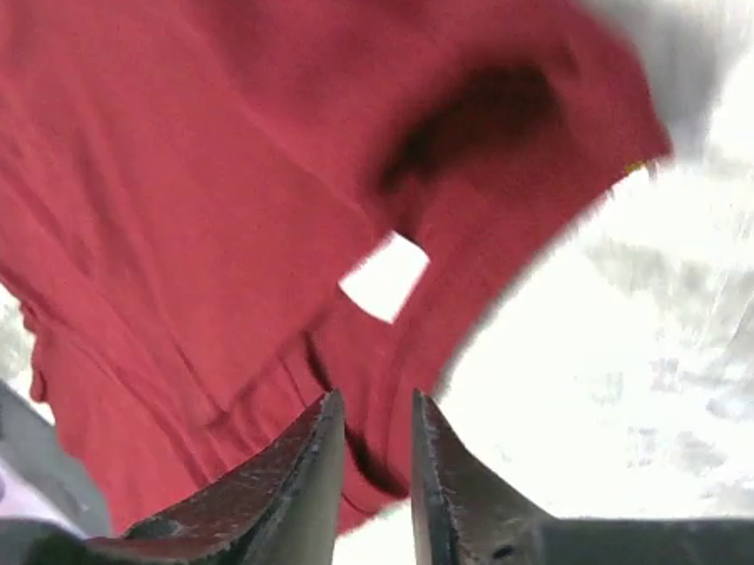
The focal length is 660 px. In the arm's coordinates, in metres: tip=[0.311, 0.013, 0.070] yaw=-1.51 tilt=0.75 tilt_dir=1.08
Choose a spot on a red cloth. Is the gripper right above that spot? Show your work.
Red cloth: at (174, 126)
Spot straight below the gripper: (510, 310)
Gap right in the image ≈ -0.142 m
Gap up in the image ≈ 0.035 m
Image right, in the arm's axes = (cos(yaw), sin(yaw)) = (cos(-1.51), sin(-1.51)) = (0.061, -0.998)
Image up, in the arm's axes = (-sin(yaw), cos(yaw)) = (0.998, 0.061)
Move = gap right × image right + gap up × image up = -0.142 × (0.061, -0.998) + 0.035 × (0.998, 0.061) = (0.026, 0.144) m
Target = tip + move = (0.311, 0.013) + (0.026, 0.144) = (0.337, 0.157) m
Length of the move = √(0.026² + 0.144²) = 0.146 m
Lined up (within 0.02 m)? 0.146 ≥ 0.02, so no
